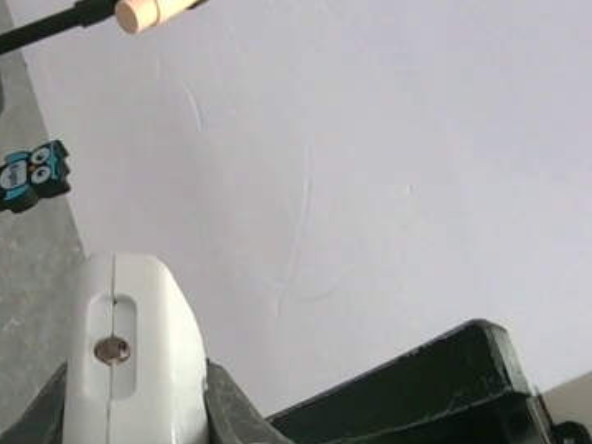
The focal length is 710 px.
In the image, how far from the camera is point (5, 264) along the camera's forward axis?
1.809 feet

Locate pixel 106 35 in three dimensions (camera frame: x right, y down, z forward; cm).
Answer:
(-23.1, -22.7, 85.8)

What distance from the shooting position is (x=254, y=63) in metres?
0.856

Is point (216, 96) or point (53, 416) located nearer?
point (53, 416)

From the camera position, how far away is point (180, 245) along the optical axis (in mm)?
844

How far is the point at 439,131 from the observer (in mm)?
850

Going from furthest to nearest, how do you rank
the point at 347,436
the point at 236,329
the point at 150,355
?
the point at 236,329 > the point at 347,436 > the point at 150,355

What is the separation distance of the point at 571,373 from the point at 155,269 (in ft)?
2.653

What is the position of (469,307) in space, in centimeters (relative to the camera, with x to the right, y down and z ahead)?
(18.9, 9.8, 84.2)

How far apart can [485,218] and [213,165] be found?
310 mm

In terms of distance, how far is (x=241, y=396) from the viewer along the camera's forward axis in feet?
0.405

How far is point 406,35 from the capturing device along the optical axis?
0.855 metres

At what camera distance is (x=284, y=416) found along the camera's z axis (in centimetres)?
19.3

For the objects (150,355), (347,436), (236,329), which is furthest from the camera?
(236,329)

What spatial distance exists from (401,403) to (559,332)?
70.7 cm

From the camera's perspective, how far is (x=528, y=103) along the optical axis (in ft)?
2.788

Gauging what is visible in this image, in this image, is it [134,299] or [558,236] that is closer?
[134,299]

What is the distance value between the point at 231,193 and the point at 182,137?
90 mm

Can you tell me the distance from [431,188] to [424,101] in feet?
0.321

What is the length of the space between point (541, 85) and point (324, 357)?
379 millimetres

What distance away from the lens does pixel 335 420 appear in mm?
189

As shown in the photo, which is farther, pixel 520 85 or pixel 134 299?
pixel 520 85

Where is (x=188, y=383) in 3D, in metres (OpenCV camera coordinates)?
(-0.016, 0.024, 0.105)
